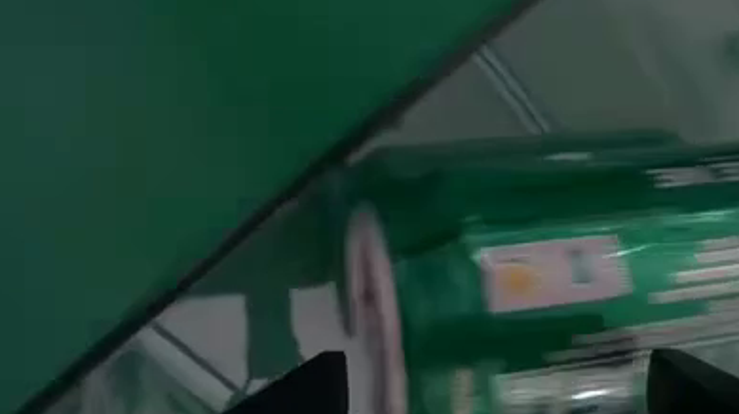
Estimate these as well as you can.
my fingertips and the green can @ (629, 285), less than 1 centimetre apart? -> nope
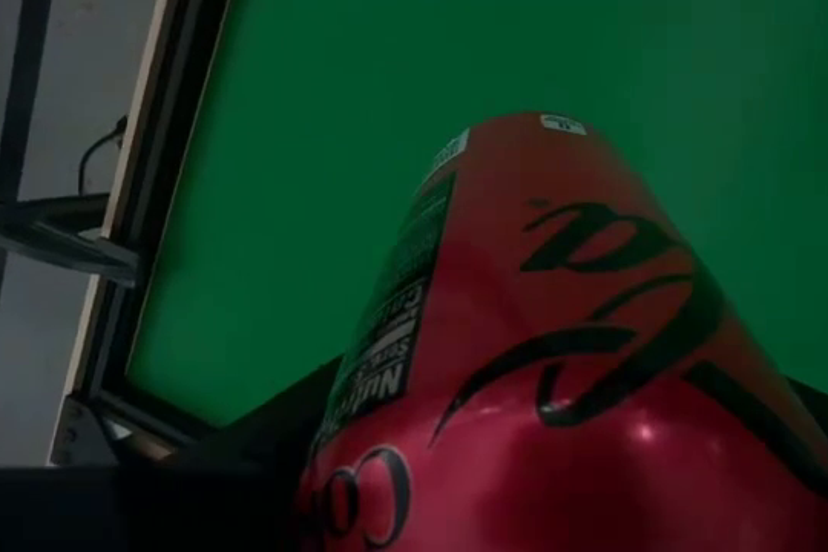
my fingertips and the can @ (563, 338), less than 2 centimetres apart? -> nope
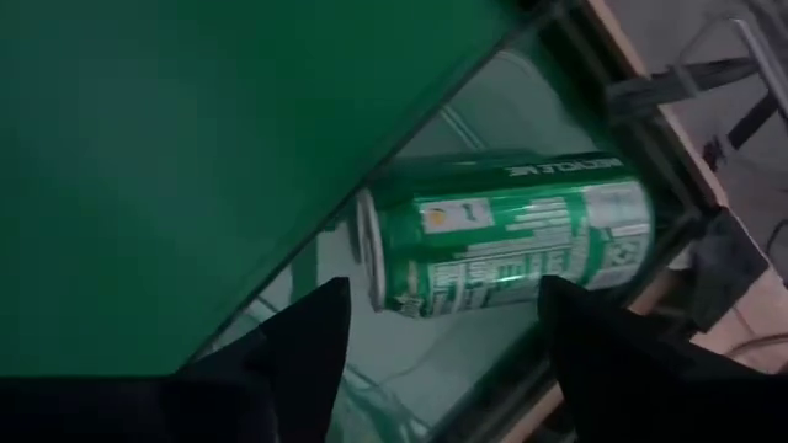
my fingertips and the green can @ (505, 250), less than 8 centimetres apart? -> yep
